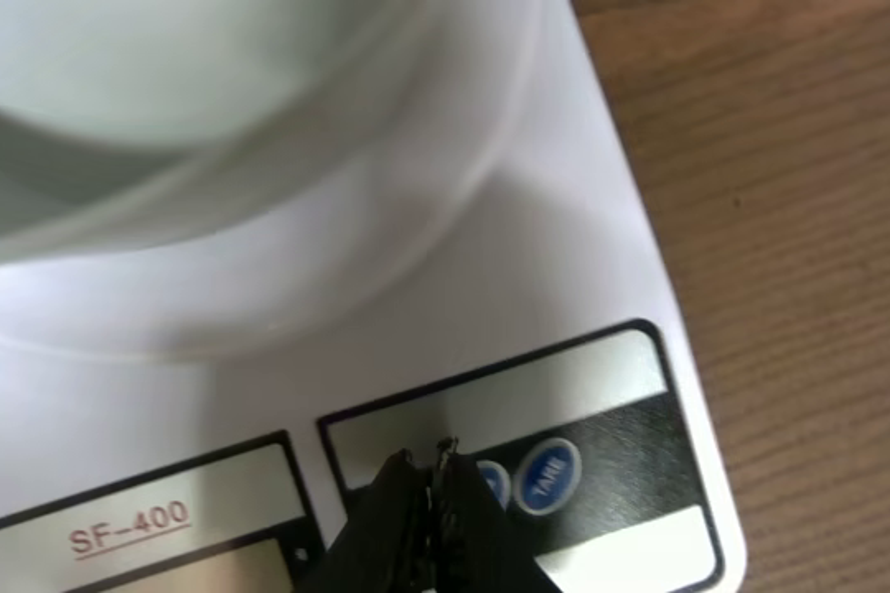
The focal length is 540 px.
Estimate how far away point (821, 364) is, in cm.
12.3
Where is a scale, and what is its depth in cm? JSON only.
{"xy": [168, 475], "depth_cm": 10.1}
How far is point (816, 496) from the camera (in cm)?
12.0
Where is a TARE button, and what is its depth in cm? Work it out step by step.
Location: (549, 470)
Endpoints: (519, 505), (576, 448)
Size in the image = sqrt((576 - 519)**2 + (505 - 448)**2) = 81 px
Physical size ~ 1.6 cm
Distance = focal length * physical size / size in the image = 540 * 1.6 / 81 = 10.7 cm
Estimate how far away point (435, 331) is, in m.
0.103
